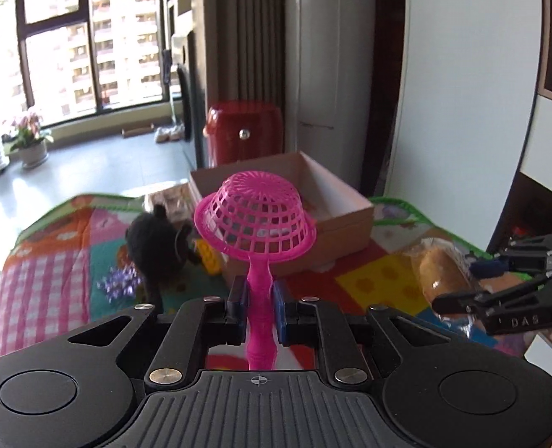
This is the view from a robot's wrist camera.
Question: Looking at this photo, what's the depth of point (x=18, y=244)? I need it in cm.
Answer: 40.1 centimeters.

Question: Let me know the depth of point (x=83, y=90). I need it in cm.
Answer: 234.0 centimeters.

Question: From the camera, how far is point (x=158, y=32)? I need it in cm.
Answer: 235.9 centimeters.

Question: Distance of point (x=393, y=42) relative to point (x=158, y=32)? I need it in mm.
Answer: 2283 millimeters.

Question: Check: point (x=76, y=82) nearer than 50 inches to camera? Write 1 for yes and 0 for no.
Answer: 0

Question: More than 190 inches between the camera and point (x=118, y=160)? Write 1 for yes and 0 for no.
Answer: 0

